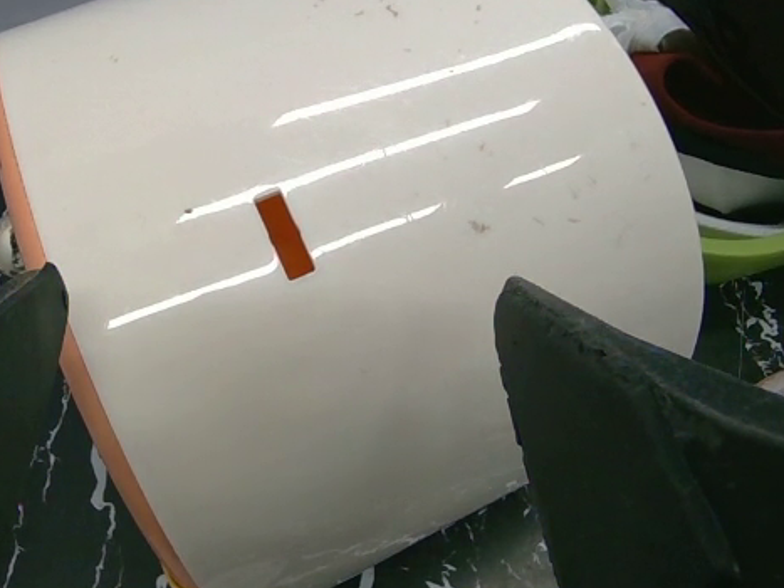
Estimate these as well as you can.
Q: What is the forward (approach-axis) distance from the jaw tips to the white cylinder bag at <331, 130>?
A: 5.5 cm
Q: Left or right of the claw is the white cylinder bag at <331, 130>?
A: Right
